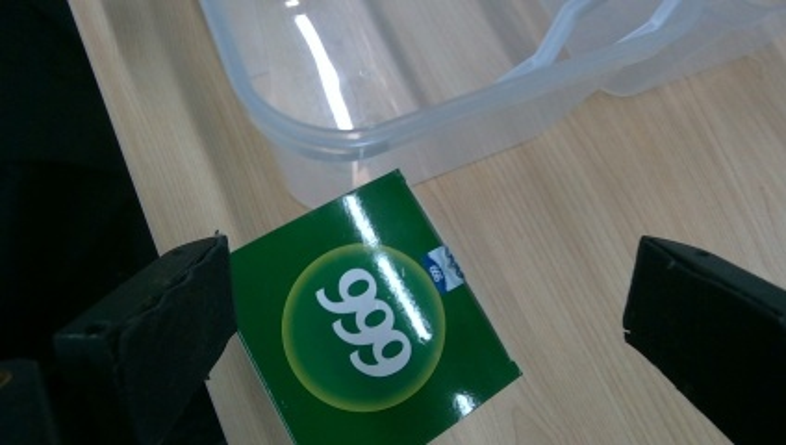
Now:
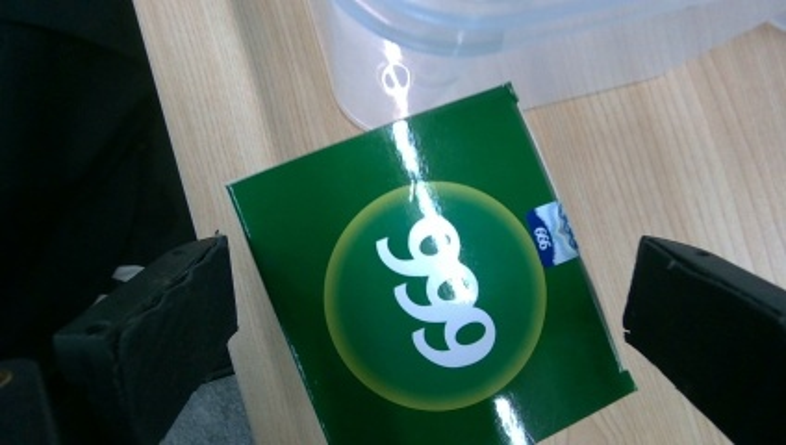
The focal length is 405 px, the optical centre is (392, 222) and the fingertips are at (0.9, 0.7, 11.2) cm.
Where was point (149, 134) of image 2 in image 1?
[130, 231]
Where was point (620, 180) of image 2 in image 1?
[522, 220]
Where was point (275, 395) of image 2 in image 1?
out of view
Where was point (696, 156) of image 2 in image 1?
[578, 193]
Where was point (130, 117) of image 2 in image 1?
[114, 219]
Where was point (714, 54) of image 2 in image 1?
[576, 116]
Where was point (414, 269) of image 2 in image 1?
[345, 308]
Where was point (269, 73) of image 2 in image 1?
[230, 174]
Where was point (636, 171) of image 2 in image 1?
[534, 211]
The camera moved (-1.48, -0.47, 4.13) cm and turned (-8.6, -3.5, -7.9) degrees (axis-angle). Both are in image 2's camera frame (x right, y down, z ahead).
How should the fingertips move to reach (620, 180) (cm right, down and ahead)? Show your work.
In image 1: (522, 220)
Lens distortion: small
With the camera's turn undone = (522, 220) rotated by (8.6, 3.5, 7.9) degrees = (554, 178)
Shift in x = 554 − 620 = -66 px
Pixels from centre = 554 − 392 = 162 px
Depth = (focal length × move right − pixels from centre × move ahead) ÷ shift = (405 × (-1.48) − 162 × 4.13) ÷ (-66) = (-599.4 − 669.06) ÷ (-66) = -1268.46 ÷ (-66) = 19.2 cm
Right of the camera = (x − centre x) × depth ÷ focal length = (620 − 392) × 19.2 ÷ 405 = 10.8 cm
Down from the camera = (y − centre y) × depth ÷ focal length = (180 − 222) × 19.2 ÷ 405 = -2.0 cm
Offset = (right, down, depth) − fingertips = (10.8, -2.0, 19.2) − (0.9, 0.7, 11.2) = (9.9, -2.7, 8.0) cm
Would the fingertips close on that exact spot? no
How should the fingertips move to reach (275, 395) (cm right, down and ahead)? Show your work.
In image 1: out of view, so can't triangulate
Depth ≈ 16.6 cm
Right of the camera = (x − centre x) × depth ÷ focal length = (275 − 392) × 16.6 ÷ 405 = -4.8 cm
Down from the camera = (y − centre y) × depth ÷ focal length = (395 − 222) × 16.6 ÷ 405 = 7.1 cm
Offset = (right, down, depth) − fingertips = (-4.8, 7.1, 16.6) − (0.9, 0.7, 11.2) = (-5.7, 6.4, 5.4) cm
Would the fingertips close on that exact spot? no
